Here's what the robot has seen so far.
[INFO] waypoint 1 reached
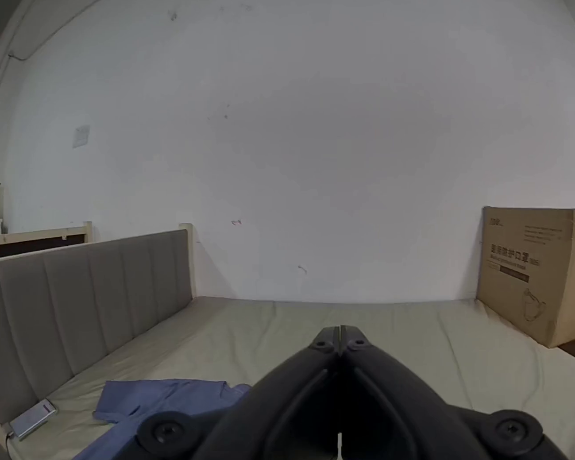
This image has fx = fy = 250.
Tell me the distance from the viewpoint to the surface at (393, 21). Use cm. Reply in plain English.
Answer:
Roughly 100 centimeters.
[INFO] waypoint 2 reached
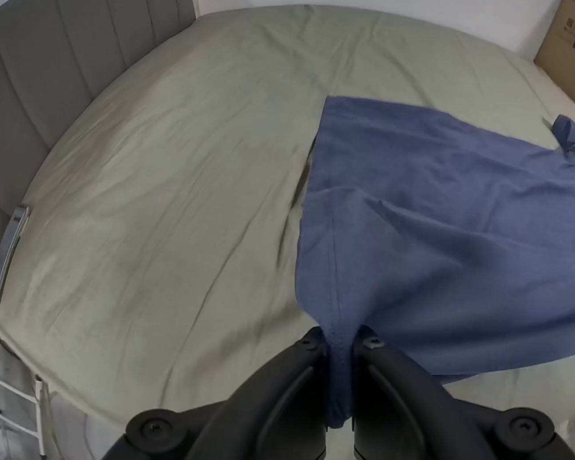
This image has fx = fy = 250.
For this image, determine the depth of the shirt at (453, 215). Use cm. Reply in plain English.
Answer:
Roughly 19 centimeters from the viewpoint.
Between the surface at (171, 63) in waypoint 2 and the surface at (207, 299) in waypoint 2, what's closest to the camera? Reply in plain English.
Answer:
That's the surface at (207, 299) in waypoint 2.
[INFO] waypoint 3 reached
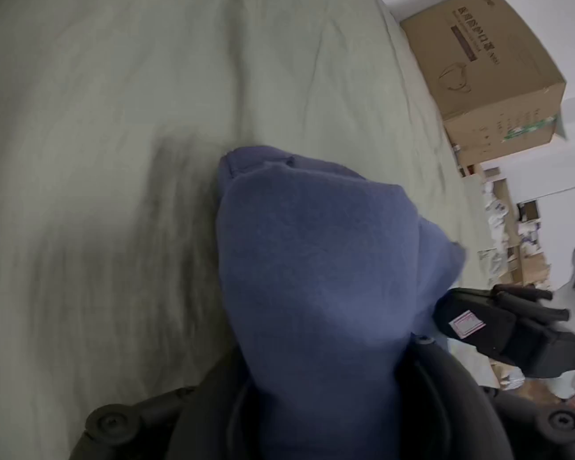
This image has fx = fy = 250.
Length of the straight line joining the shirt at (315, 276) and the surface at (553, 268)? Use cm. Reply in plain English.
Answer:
Roughly 326 centimeters in a straight line.
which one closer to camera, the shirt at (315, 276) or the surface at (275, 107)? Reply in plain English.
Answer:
I'd say the shirt at (315, 276).
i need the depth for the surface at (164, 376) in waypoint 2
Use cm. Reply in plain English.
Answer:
The surface at (164, 376) in waypoint 2 sits about 16 centimeters away.
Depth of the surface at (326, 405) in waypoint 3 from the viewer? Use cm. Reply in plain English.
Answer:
Its depth is about 6 centimeters.
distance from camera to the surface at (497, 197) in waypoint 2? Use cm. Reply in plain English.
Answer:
Maybe 20 centimeters.
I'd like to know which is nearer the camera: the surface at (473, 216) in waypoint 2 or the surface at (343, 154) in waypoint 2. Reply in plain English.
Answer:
The surface at (473, 216) in waypoint 2 is closest.
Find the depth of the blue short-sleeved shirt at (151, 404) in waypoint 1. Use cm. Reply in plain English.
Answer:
I'd estimate 46 centimeters.
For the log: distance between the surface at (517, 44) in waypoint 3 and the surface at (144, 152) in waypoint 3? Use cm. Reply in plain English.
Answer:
I'd say 109 centimeters.
